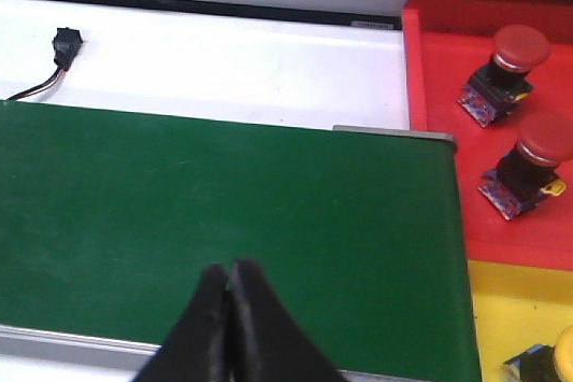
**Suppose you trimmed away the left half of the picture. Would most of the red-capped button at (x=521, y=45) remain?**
yes

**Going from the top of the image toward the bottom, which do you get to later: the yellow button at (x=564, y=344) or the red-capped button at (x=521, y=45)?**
the yellow button

